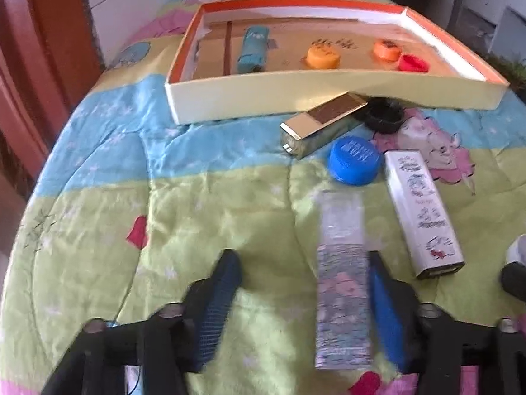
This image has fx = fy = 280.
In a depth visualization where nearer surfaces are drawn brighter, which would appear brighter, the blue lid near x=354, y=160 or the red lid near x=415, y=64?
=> the blue lid
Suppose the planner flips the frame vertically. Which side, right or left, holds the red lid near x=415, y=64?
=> right
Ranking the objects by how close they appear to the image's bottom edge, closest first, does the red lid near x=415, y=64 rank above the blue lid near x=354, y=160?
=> no
